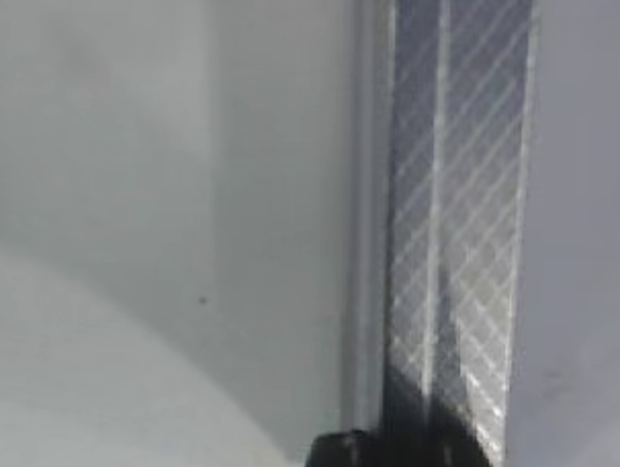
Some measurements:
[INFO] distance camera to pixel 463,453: 11 cm
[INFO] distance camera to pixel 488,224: 12 cm
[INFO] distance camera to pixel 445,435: 11 cm
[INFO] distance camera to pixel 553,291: 12 cm
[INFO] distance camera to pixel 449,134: 11 cm
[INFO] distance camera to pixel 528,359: 12 cm
